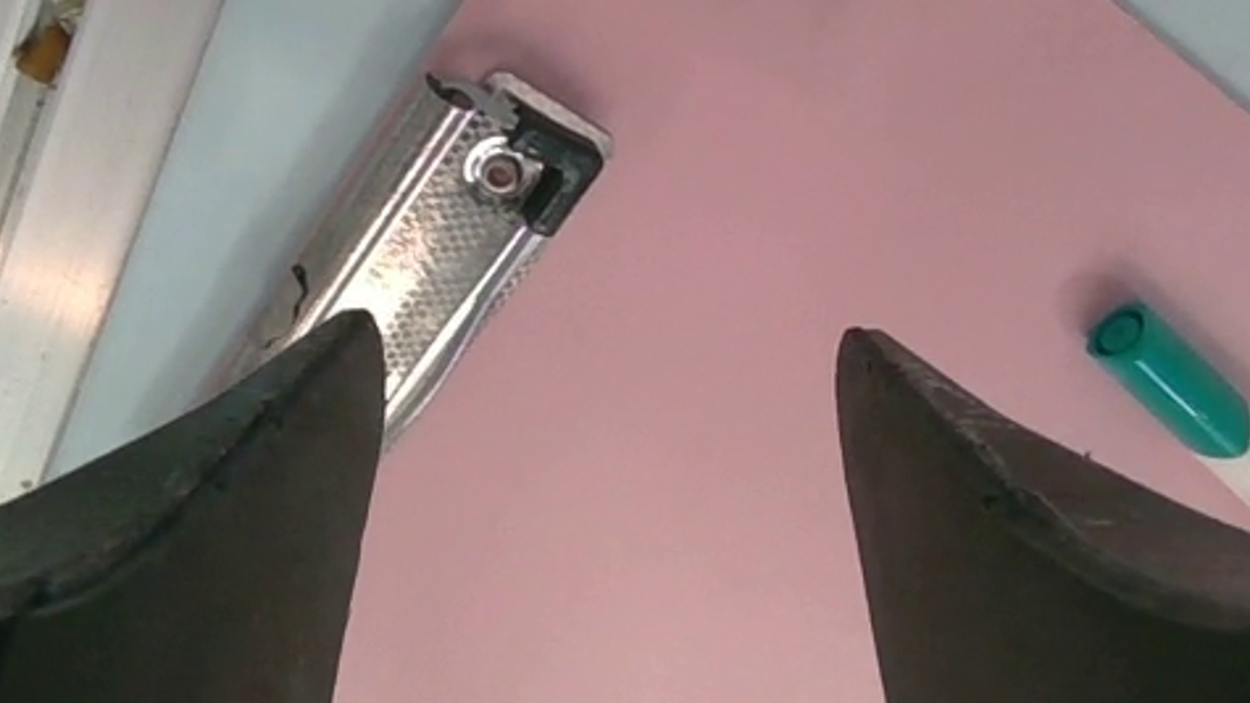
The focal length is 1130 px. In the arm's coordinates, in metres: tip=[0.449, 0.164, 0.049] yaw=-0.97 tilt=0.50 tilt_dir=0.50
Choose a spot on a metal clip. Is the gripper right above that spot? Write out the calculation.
Metal clip: at (446, 238)
Where the gripper would land: (592, 247)
Offset right in the picture: about -0.023 m
Offset up in the picture: about 0.004 m
Picture right, in the arm's axes = (cos(yaw), sin(yaw)) = (cos(-0.97), sin(-0.97)) = (0.565, -0.825)
Picture up, in the arm's axes = (-sin(yaw), cos(yaw)) = (0.825, 0.565)
Move = offset right * picture right + offset up * picture up = -0.023 * (0.565, -0.825) + 0.004 * (0.825, 0.565) = (-0.010, 0.021) m
Goal = tip + move = (0.449, 0.164) + (-0.010, 0.021) = (0.439, 0.185) m
Length of the move = sqrt((-0.010)^2 + 0.021^2) = 0.023 m
Lined up (within 0.02 m)? 0.023 >= 0.02, so no
